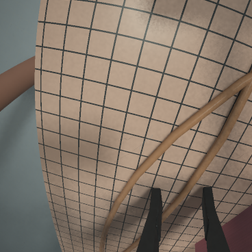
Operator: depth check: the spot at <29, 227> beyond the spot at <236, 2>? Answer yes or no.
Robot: yes
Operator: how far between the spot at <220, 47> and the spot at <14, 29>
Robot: 106.3 cm
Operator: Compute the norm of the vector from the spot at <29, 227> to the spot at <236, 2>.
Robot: 231.9 cm
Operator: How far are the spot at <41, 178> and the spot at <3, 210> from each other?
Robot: 91.4 cm
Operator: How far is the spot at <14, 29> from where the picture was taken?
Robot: 86.9 cm
